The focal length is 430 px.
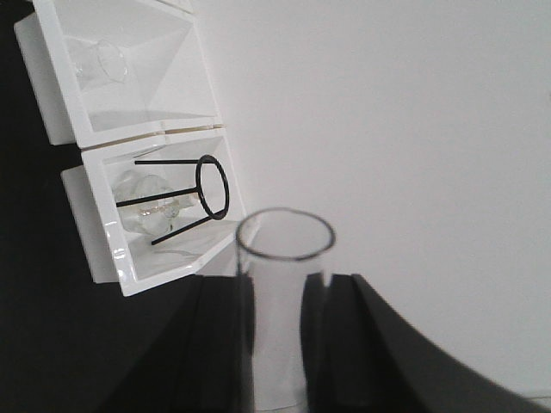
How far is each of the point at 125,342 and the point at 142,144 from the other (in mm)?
254

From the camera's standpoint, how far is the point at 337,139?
0.589m

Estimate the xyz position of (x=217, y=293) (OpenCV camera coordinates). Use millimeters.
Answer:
(-14, 24, 104)

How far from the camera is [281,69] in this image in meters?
0.586

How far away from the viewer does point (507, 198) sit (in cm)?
55.7

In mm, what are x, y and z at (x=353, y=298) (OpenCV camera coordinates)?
(19, 25, 101)

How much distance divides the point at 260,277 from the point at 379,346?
0.036 metres

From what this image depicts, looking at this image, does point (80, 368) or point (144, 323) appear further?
point (144, 323)

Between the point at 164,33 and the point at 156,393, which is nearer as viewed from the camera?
the point at 156,393

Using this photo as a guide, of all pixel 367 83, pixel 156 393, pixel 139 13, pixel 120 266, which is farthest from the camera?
pixel 367 83

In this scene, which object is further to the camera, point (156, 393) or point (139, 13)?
point (139, 13)

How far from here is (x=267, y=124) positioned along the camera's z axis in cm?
60.5

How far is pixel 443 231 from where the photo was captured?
58.3 centimetres

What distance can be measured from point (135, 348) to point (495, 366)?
492 mm

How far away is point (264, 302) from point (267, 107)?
516 millimetres

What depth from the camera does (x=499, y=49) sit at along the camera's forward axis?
52.5 cm

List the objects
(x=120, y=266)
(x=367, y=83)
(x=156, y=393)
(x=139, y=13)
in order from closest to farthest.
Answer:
(x=156, y=393) < (x=120, y=266) < (x=139, y=13) < (x=367, y=83)

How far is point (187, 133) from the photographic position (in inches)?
22.79

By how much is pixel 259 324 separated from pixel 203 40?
22.05 inches

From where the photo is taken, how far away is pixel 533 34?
51.3cm

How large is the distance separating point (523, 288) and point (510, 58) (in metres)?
0.301

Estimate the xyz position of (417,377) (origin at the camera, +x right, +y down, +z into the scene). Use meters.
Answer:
(0.023, 0.030, 0.069)

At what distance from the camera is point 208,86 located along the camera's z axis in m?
0.612
